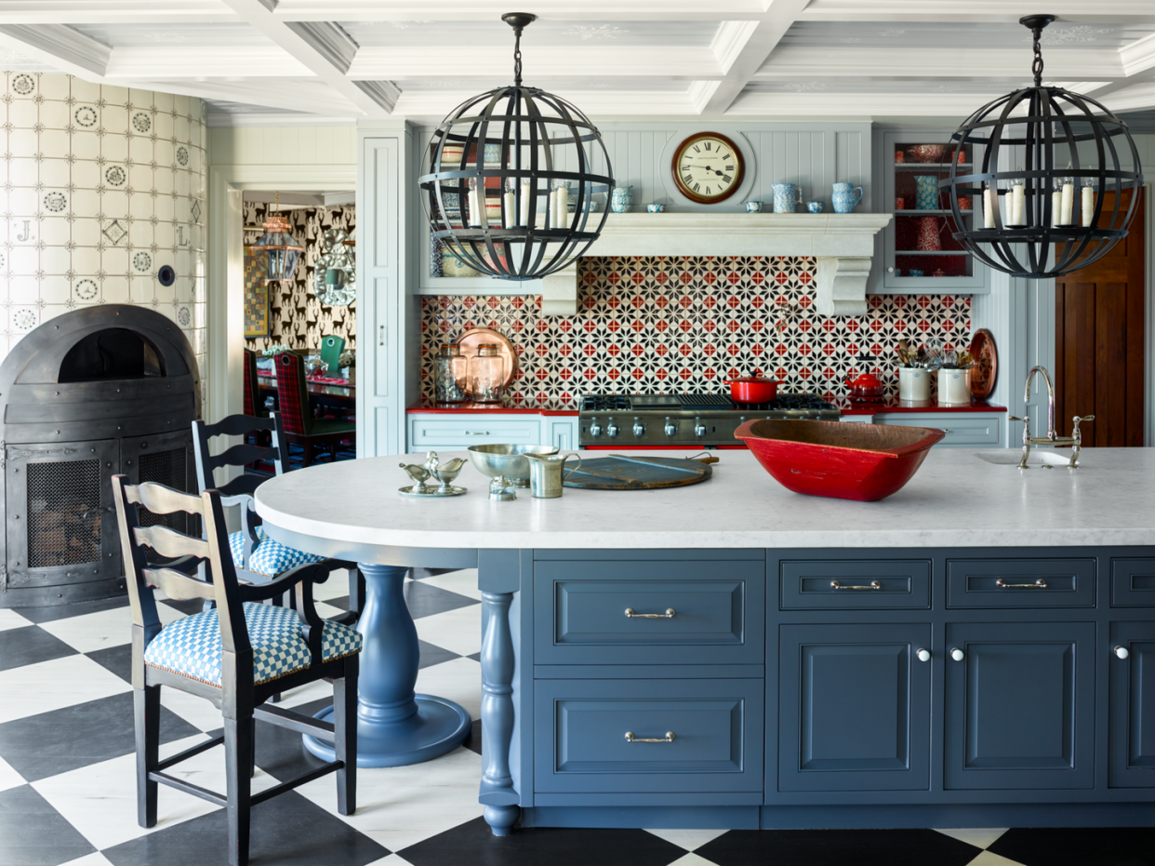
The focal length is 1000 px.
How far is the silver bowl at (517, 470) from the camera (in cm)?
290.2
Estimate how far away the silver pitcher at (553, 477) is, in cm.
281.2
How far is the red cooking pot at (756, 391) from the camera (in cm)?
559.8
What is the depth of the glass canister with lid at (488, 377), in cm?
603.9
